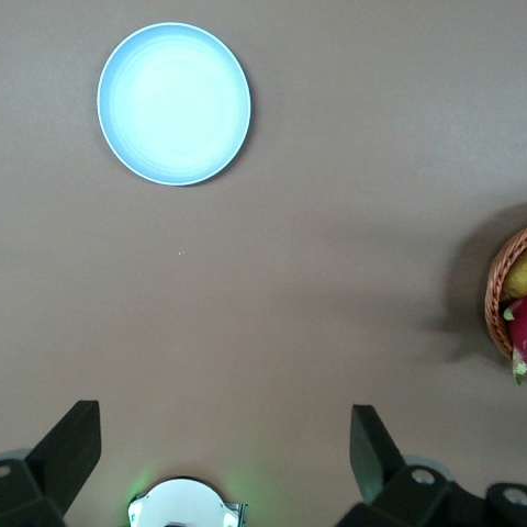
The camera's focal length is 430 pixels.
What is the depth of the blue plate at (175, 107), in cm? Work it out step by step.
Actual size ≈ 19.7 cm
Opposite edges: (174, 23), (174, 184)
Size in the image = 184 - 23 = 161 px
Depth = focal length · actual size / size in the image = 430 · 19.7 / 161 = 52.6 cm
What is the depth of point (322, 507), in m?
0.73
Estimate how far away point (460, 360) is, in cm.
65.5
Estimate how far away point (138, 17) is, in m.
0.54
